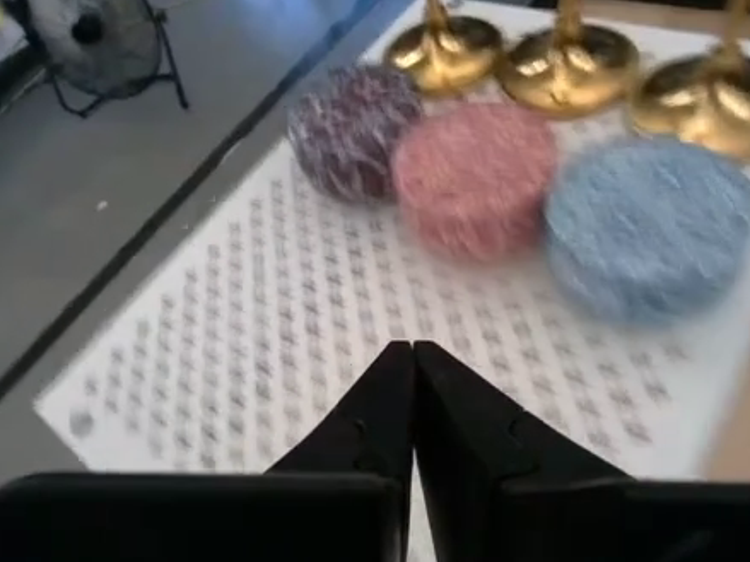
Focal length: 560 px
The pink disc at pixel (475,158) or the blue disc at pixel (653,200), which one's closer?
The blue disc.

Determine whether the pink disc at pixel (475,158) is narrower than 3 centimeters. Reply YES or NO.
NO.

